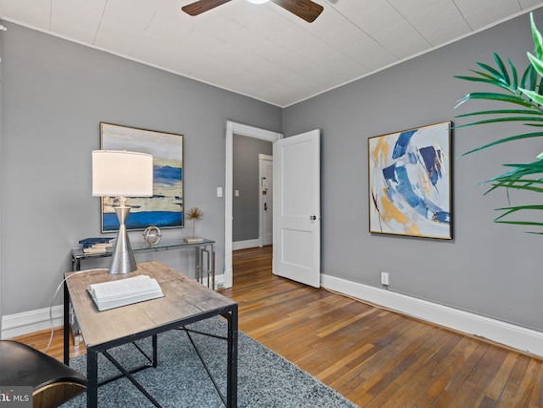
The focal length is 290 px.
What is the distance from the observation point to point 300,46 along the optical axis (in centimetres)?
261

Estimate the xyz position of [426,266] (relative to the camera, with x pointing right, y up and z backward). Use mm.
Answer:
(1447, -580, -2683)

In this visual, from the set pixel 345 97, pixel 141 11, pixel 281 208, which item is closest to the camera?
pixel 141 11

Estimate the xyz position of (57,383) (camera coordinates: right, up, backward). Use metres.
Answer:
(-0.76, -0.64, -1.02)

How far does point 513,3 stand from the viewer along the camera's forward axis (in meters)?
2.04

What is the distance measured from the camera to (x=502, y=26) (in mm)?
2221

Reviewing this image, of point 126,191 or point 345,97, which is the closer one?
point 126,191

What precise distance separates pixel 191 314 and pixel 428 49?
296 cm

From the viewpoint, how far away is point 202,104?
11.1ft

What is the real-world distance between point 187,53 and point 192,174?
1232 mm

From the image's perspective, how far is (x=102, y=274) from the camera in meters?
1.67

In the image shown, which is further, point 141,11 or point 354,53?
point 354,53

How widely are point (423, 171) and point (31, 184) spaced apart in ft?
11.2

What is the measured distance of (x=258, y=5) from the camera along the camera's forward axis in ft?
6.88

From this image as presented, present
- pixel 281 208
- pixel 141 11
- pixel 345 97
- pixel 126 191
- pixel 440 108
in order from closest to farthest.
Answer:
1. pixel 126 191
2. pixel 141 11
3. pixel 440 108
4. pixel 345 97
5. pixel 281 208

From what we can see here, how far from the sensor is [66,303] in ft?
5.75

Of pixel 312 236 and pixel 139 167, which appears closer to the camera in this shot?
pixel 139 167

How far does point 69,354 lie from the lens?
6.28 feet

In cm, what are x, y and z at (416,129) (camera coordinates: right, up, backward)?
(137, 70, -271)

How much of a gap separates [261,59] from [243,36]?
421 millimetres

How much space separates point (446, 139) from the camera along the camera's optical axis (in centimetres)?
250

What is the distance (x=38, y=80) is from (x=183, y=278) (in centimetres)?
218

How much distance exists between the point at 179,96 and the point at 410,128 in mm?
2451
